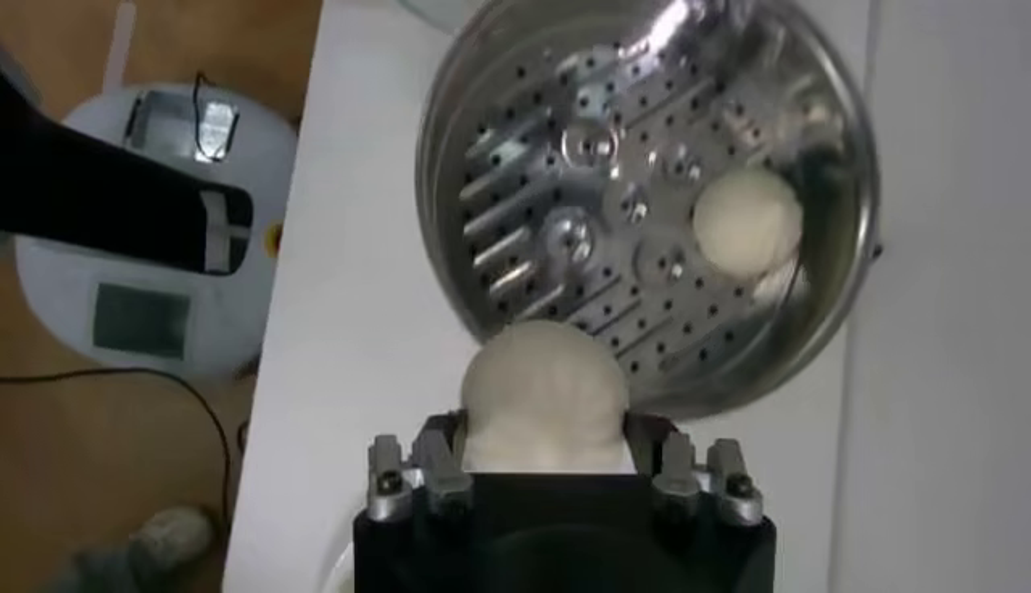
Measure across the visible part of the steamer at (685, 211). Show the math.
Real size ≈ 28.8 cm
Edge pixels: (418, 211), (878, 211)
Size in the image = 878 - 418 = 460 px
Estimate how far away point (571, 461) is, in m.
0.227
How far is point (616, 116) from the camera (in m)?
0.397
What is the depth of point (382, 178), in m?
0.533
